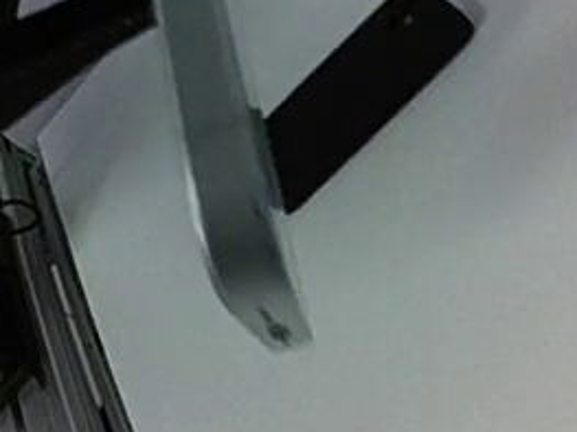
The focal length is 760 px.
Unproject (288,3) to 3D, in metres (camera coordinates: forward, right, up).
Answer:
(0.505, 0.000, 0.146)

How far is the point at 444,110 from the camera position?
364 millimetres

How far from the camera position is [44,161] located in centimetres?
64.4

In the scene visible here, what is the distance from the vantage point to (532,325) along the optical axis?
28.3 cm

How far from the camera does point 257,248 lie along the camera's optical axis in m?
0.079

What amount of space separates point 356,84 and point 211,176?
340 millimetres

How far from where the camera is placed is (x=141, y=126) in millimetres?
559

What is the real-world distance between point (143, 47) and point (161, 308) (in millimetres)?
275

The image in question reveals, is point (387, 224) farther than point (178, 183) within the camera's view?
No

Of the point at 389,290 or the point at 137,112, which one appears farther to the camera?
the point at 137,112

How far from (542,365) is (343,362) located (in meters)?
0.096

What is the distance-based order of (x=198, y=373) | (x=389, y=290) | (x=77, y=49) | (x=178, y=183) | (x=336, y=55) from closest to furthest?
(x=77, y=49) < (x=389, y=290) < (x=198, y=373) < (x=336, y=55) < (x=178, y=183)

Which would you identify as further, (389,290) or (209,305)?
(209,305)

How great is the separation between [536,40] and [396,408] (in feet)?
0.606

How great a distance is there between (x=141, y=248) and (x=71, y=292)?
0.068 meters

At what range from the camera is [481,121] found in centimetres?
34.6

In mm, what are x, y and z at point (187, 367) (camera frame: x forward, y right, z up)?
(400, -54, -82)

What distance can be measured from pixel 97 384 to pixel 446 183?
24.0 centimetres

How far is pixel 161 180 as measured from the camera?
502mm

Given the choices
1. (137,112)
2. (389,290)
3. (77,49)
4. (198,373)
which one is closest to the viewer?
(77,49)

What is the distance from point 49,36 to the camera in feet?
0.526

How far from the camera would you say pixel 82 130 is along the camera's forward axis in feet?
2.037

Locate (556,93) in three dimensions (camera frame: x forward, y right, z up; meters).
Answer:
(0.324, 0.121, 0.054)
